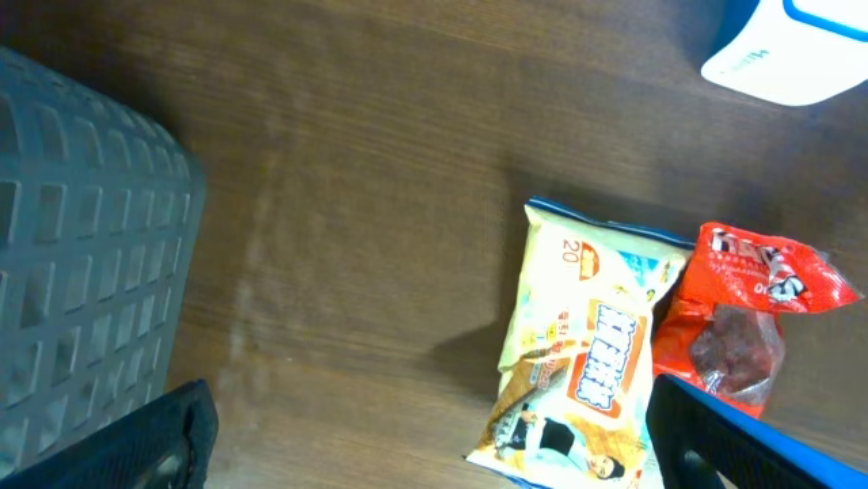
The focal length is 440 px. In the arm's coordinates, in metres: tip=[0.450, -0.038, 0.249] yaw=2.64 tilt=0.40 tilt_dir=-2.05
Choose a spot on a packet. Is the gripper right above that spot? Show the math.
Packet: at (564, 439)
Where the gripper would land: (437, 269)
Offset right in the image ≈ 0.092 m
Offset up in the image ≈ -0.116 m
Image right, in the arm's axes = (cos(yaw), sin(yaw)) = (cos(2.64), sin(2.64)) = (-0.877, 0.481)
Image up, in the arm's axes = (-sin(yaw), cos(yaw)) = (-0.481, -0.877)
Move = offset right × image right + offset up × image up = 0.092 × (-0.877, 0.481) + (-0.116) × (-0.481, -0.877) = (-0.025, 0.146) m
Target = tip + move = (0.450, -0.038) + (-0.025, 0.146) = (0.425, 0.108) m
Distance to move = √((-0.025)² + 0.146²) = 0.148 m
Lined up (within 0.02 m)? 0.148 ≥ 0.02, so no
